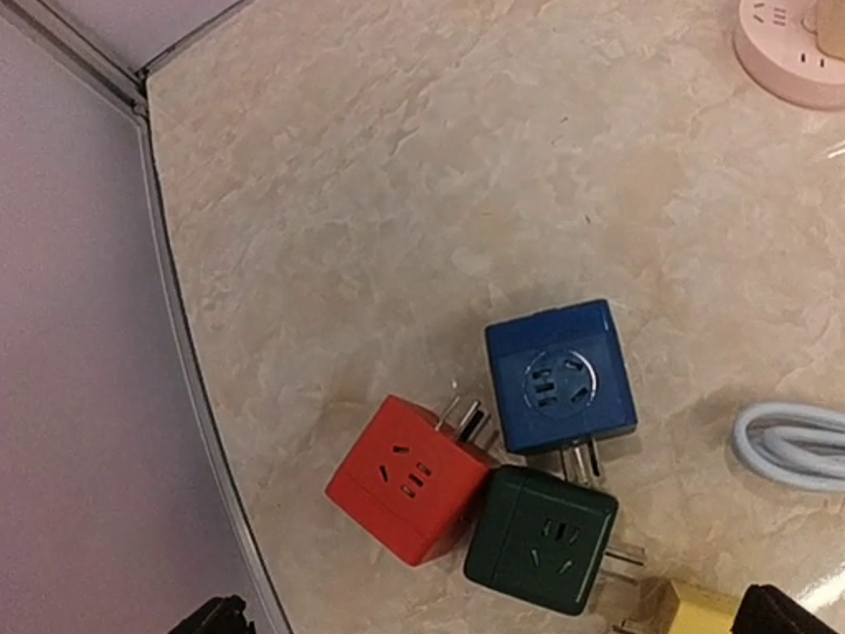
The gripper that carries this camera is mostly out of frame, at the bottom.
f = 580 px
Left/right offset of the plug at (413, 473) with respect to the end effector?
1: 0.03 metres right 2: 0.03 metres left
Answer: 2
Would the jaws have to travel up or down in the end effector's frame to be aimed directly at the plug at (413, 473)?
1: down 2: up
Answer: 1
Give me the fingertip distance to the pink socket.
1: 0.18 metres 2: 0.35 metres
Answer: 2
